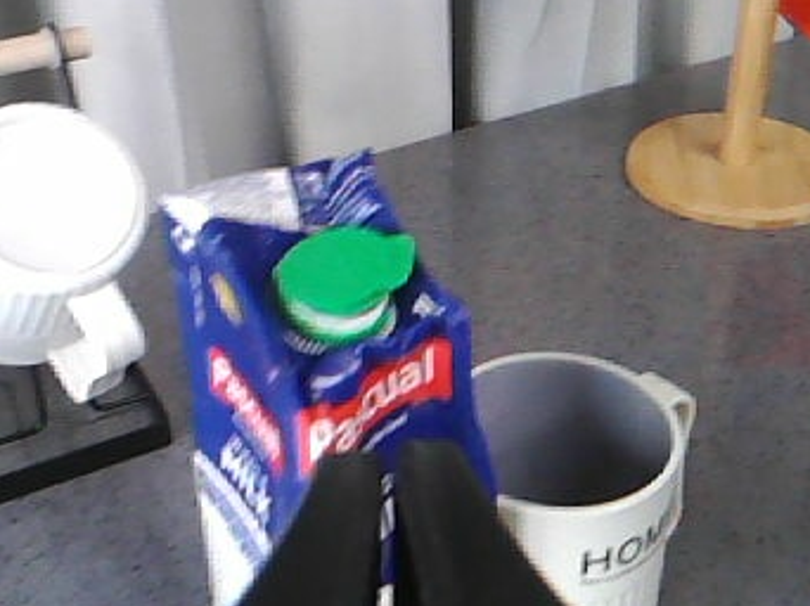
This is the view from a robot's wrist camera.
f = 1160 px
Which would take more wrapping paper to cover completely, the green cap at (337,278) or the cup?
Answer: The cup.
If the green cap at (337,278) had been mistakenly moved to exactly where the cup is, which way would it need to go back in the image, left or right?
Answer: Right.
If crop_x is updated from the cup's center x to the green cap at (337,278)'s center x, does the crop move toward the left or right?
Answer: Right.
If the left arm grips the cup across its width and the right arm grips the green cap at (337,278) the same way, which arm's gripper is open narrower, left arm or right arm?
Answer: Right arm.
